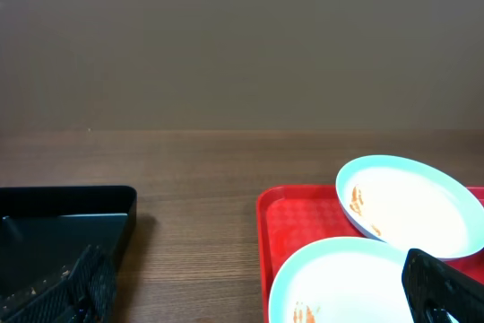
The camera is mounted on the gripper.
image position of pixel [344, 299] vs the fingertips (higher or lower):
lower
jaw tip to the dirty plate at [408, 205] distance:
37 centimetres
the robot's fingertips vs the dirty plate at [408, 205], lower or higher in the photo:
lower
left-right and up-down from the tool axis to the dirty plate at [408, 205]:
right: 21 centimetres and down: 16 centimetres
